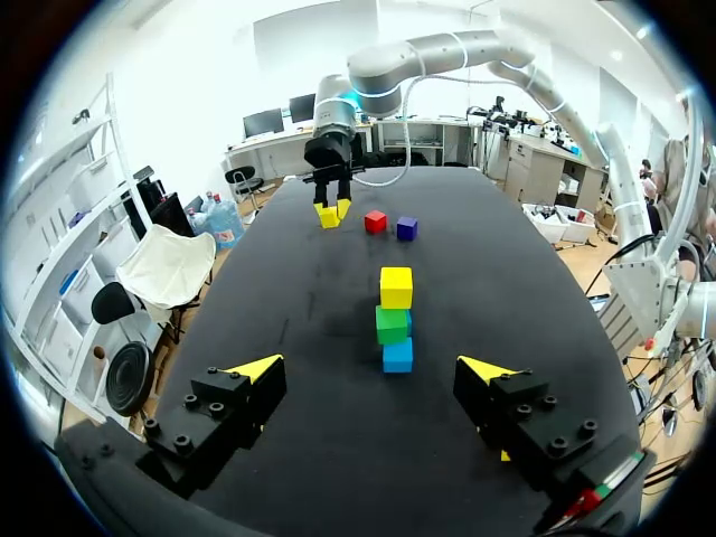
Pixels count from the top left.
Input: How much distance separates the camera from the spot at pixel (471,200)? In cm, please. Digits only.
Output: 53.8
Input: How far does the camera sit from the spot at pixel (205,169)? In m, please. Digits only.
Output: 2.034
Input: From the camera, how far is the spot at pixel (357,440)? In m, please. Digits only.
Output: 0.194
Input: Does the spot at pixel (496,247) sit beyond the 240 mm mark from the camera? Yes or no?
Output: yes
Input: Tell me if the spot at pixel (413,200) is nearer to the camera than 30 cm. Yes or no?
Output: no
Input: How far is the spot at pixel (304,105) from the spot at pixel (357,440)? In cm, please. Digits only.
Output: 320.6
